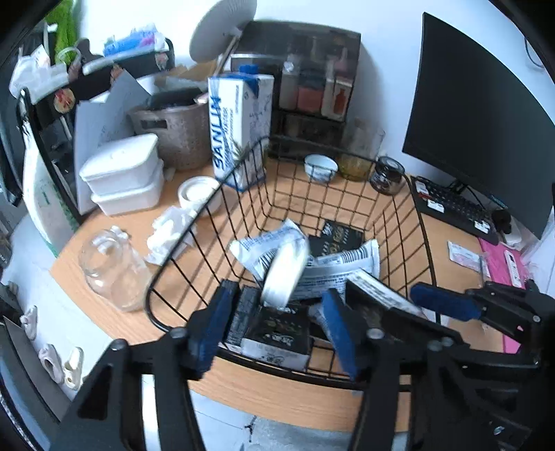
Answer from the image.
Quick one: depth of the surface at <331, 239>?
0.287 m.
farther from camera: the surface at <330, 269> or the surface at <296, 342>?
The surface at <330, 269>.
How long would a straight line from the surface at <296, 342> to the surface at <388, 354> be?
0.089 m.
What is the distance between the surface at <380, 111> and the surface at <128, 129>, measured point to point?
0.594 m.
